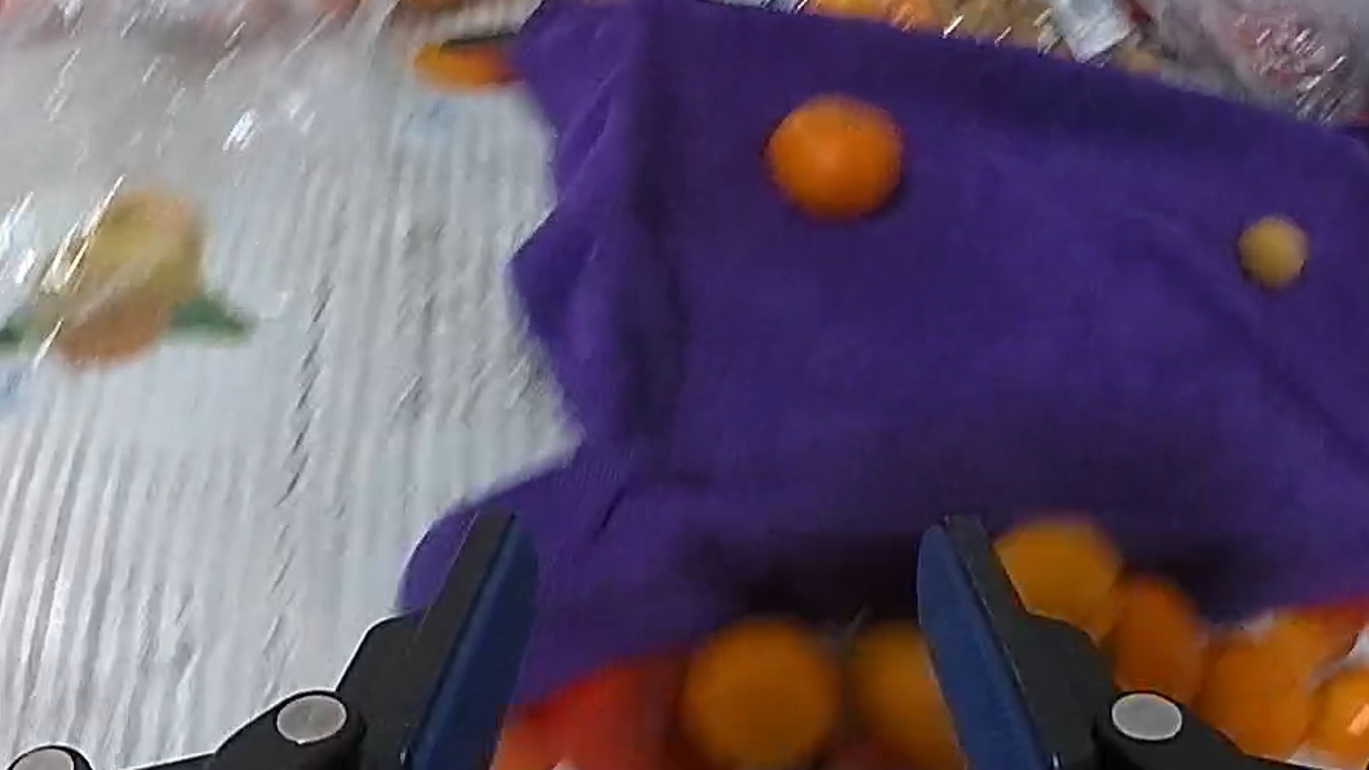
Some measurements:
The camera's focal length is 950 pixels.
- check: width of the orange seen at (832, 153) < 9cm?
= Yes.
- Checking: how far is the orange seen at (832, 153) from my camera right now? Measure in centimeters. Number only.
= 29.1
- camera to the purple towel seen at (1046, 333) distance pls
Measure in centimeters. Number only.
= 29.1
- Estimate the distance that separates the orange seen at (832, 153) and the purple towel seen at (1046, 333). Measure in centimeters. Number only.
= 8.9
